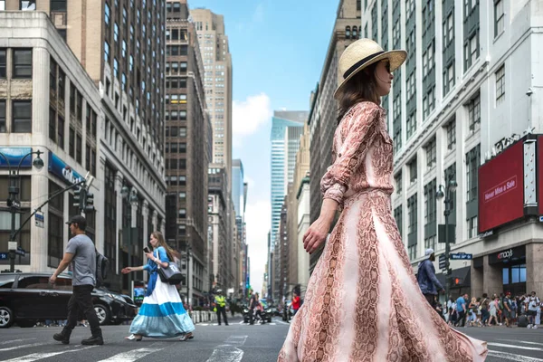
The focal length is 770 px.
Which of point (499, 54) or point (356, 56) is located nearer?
point (356, 56)

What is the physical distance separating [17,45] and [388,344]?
1464 inches

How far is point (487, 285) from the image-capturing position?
3631cm

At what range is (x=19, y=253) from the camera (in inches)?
1095

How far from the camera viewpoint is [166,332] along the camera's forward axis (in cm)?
1179

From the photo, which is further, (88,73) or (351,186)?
(88,73)

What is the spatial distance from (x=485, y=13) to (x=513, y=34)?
164 inches

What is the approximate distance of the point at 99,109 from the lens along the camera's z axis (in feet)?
166

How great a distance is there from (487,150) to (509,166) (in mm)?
3313

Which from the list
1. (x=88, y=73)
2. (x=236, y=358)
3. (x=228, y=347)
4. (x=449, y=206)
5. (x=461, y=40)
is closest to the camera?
(x=236, y=358)

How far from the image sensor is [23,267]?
119 feet

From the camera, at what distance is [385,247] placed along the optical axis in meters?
4.13

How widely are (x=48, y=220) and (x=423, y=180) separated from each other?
78.7 ft

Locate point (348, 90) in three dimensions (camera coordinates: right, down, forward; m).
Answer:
(0.46, -0.54, 4.52)

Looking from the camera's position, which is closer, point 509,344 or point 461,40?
point 509,344

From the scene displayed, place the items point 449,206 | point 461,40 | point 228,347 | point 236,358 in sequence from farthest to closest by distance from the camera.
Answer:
point 461,40, point 449,206, point 228,347, point 236,358

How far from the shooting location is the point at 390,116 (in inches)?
2431

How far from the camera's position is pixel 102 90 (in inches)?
2000

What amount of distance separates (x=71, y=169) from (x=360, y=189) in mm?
39237

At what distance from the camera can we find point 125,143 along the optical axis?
200 ft

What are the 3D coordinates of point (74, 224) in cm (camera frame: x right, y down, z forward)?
(-264, 59, 1030)

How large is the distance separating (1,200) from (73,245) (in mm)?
28605

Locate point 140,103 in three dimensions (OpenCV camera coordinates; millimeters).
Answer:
(-11657, -6897, 68375)
